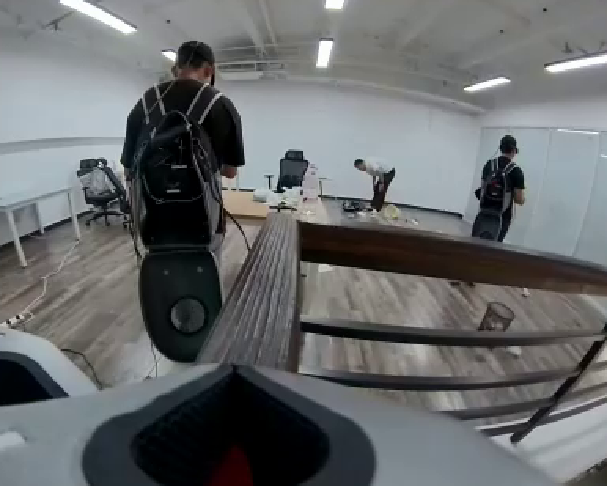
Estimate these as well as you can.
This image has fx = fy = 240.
What's the depth of the spot at pixel x=250, y=170 in this frame in m? Digits only.
Answer:
5.16
How far is the spot at pixel x=55, y=183 from where the picture was taken in m? Digits only.
Answer:
2.27
the depth at the spot at pixel x=14, y=211 in m? Digits only.
Answer:
1.66
For this photo, is the spot at pixel x=220, y=110 or the spot at pixel x=357, y=357 closer to the camera?
Answer:
spot at pixel x=220, y=110
Can you estimate how far the spot at pixel x=357, y=357 is from the spot at pixel x=126, y=68 in m? Digits only.
Answer:
5.78
